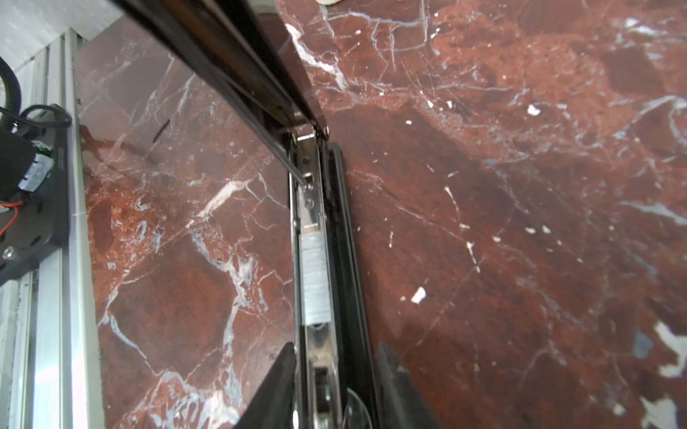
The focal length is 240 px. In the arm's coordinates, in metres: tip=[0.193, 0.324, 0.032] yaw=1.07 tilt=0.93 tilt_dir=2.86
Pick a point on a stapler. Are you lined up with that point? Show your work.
Stapler: pixel (344, 241)
Where the gripper would land if lowered vertically: (332, 354)
Error right in the image ≈ 0.003 m
Error up in the image ≈ 0.047 m
Image right, in the arm's axes = (cos(yaw), sin(yaw)) = (cos(1.07), sin(1.07)) = (0.480, 0.877)
Image up, in the arm's axes = (-sin(yaw), cos(yaw)) = (-0.877, 0.480)
Move = error right × image right + error up × image up = 0.003 × (0.480, 0.877) + 0.047 × (-0.877, 0.480) = (-0.040, 0.025) m
Goal = tip + move = (0.193, 0.324) + (-0.040, 0.025) = (0.153, 0.349) m
Distance to move = √((-0.040)² + 0.025²) = 0.047 m
Lined up (within 0.02 m)? 0.047 ≥ 0.02, so no
